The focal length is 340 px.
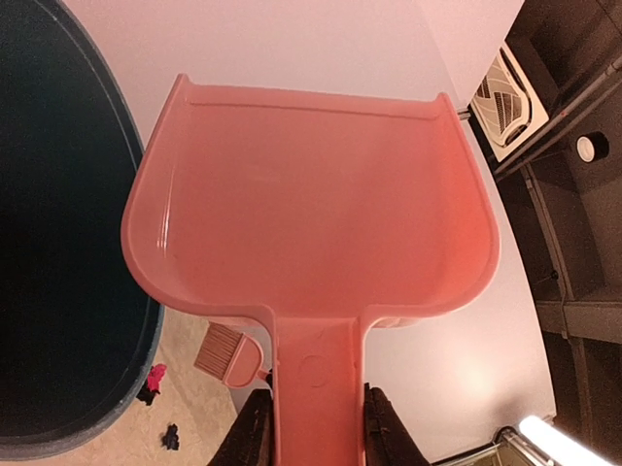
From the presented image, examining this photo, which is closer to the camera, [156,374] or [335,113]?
[335,113]

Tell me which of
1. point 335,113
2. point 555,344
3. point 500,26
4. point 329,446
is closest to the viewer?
point 329,446

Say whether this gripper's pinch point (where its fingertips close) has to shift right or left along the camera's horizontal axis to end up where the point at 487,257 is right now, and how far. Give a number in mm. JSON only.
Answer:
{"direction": "right", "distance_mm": 60}

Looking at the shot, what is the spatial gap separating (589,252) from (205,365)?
3.45 metres

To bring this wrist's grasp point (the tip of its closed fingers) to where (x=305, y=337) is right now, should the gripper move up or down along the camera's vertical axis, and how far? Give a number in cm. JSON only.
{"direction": "up", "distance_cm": 2.3}

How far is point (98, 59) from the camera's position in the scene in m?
0.19

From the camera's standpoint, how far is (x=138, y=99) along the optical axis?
0.53 meters

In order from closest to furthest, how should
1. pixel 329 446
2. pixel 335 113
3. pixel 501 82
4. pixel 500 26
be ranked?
pixel 329 446 < pixel 335 113 < pixel 500 26 < pixel 501 82

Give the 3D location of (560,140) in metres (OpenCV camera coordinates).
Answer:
(2.282, -0.860, 2.504)

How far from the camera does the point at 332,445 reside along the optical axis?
7.9 centimetres

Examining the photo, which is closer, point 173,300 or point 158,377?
point 173,300

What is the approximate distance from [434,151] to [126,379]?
193 mm

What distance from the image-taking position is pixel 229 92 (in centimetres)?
16.3

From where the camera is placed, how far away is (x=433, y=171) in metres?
0.15

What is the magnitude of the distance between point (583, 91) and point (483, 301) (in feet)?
6.18

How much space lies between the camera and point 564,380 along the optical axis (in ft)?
8.80

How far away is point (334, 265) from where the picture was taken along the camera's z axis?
140mm

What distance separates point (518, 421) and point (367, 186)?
1.09 metres

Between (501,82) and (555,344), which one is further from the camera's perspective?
(555,344)

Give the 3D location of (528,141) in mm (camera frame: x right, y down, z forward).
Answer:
(1772, -759, 2364)

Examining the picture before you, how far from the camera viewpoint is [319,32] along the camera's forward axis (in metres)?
0.53

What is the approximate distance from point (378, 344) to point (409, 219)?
0.85 metres

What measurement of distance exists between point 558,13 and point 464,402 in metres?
3.06

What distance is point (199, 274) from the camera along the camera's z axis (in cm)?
13.5

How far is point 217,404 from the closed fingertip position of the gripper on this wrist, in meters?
0.80

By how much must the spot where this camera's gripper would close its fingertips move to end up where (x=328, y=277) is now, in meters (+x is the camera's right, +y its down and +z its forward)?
(0.006, -0.033, 0.045)

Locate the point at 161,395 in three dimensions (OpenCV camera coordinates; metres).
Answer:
(-0.284, 0.306, 0.558)
